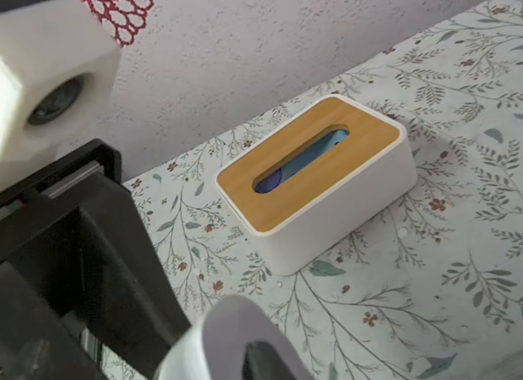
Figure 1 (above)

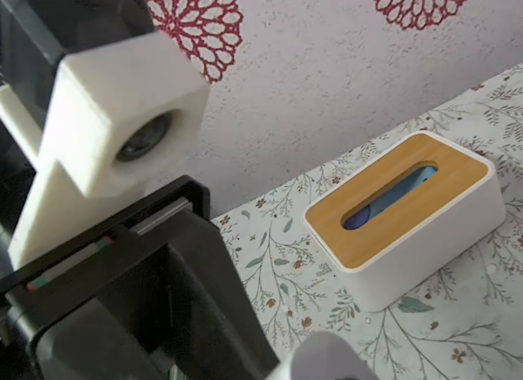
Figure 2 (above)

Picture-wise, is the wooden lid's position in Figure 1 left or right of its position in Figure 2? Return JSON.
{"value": "left"}
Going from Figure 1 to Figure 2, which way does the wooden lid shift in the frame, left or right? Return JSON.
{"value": "right"}
